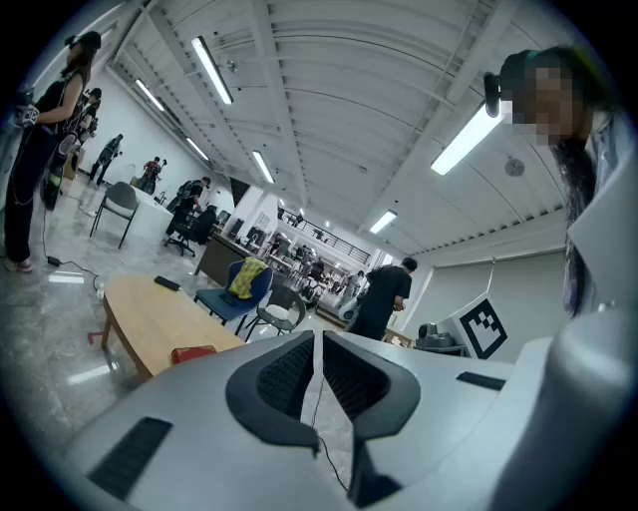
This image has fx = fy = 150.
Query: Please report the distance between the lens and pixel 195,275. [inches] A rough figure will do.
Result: 79 in.
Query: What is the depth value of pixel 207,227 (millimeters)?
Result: 2596 mm.
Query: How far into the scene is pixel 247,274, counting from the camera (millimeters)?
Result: 1317 mm.
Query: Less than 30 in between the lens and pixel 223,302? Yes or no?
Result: No.
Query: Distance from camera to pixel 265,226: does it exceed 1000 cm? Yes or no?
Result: No.
